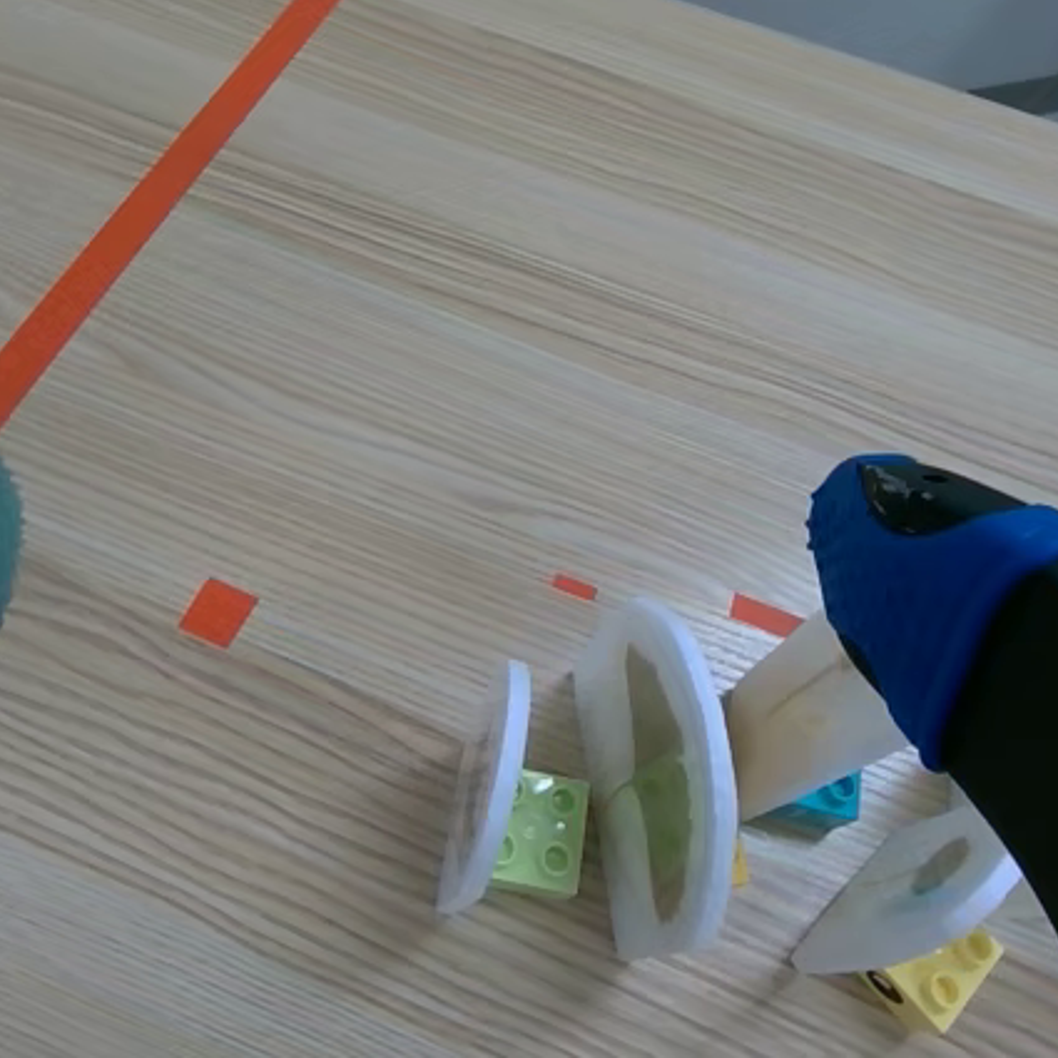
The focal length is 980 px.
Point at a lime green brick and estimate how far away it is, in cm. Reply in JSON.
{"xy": [546, 830], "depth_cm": 28.8}
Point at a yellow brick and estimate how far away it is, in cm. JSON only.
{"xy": [947, 977], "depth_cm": 27.3}
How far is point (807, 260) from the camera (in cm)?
42.6
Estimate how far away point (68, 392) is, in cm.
35.9
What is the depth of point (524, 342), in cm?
39.0
